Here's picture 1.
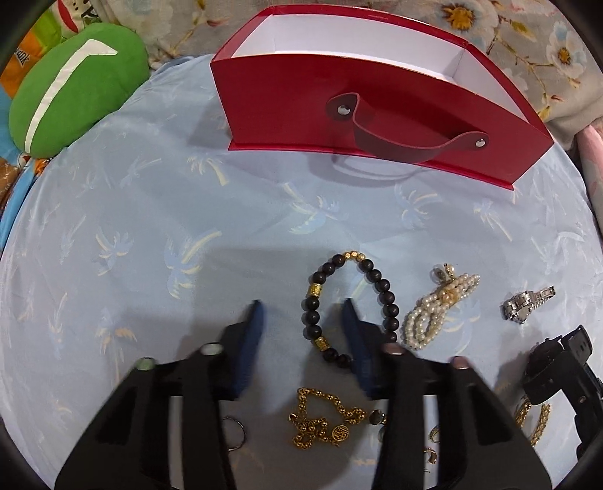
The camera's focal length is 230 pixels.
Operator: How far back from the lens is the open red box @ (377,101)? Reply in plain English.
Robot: Looks like 139 mm.
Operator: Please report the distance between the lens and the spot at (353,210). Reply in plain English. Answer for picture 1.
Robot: It's about 162 mm away.
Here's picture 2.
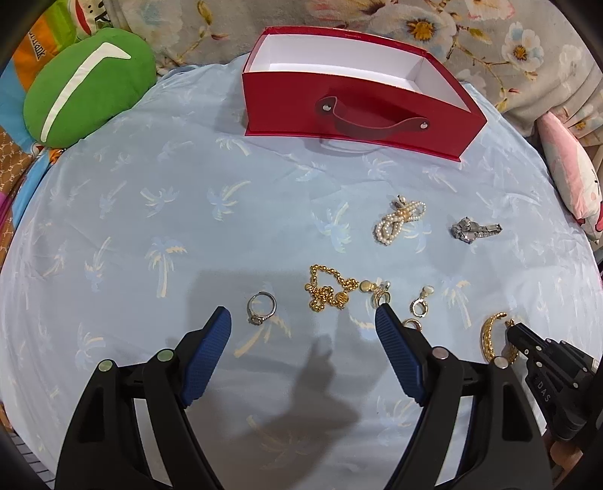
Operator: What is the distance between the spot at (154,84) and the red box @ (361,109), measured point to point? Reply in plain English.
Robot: 523 mm or so.
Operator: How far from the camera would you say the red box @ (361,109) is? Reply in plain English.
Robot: The depth is 235 mm.
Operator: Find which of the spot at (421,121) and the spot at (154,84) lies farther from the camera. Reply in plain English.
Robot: I think the spot at (154,84).
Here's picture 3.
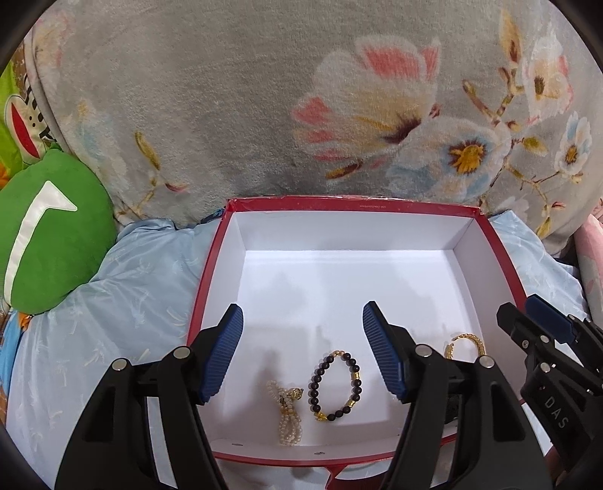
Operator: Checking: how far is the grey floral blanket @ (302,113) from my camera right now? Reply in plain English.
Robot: The camera is 243 mm from the grey floral blanket @ (302,113).
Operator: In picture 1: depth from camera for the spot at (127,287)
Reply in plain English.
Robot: 130 mm from the camera.
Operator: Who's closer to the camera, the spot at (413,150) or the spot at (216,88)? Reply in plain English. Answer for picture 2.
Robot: Should be the spot at (413,150).
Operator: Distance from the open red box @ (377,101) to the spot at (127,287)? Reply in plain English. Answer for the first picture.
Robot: Best guess: 223 mm.
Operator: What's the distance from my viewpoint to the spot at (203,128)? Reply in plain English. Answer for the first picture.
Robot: Looks like 214 mm.
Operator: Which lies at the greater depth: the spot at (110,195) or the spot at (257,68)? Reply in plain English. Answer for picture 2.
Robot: the spot at (257,68)
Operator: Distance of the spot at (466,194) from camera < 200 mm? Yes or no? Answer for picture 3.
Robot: No.
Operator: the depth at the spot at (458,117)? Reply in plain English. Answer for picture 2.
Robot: 218 mm or so.
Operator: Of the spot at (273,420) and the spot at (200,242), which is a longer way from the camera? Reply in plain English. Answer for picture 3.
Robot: The spot at (200,242) is the more distant one.
